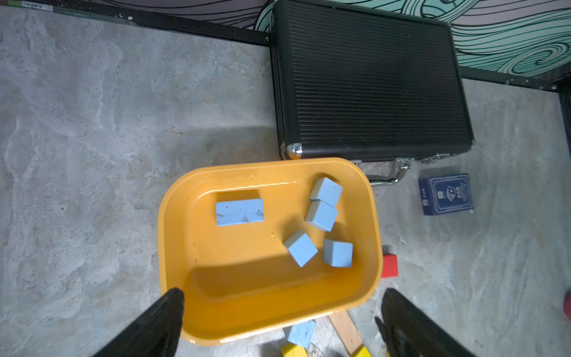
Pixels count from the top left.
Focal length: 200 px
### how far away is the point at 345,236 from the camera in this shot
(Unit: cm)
30.0 centimeters

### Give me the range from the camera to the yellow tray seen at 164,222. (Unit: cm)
19.8 centimeters

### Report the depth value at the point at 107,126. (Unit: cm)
25.4 centimeters

